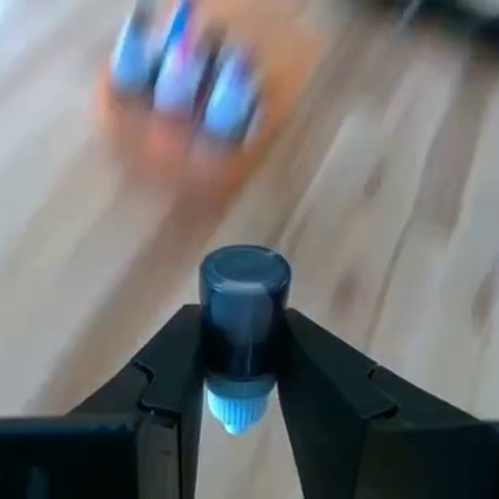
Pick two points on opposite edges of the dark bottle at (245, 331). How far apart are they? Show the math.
True size ~ 4.2 cm
Endpoints: (245, 246), (245, 429)
Size in pixels = 429 - 246 = 183 px
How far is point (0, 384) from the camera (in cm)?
27.3
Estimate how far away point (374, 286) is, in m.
0.349
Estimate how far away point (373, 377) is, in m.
0.071
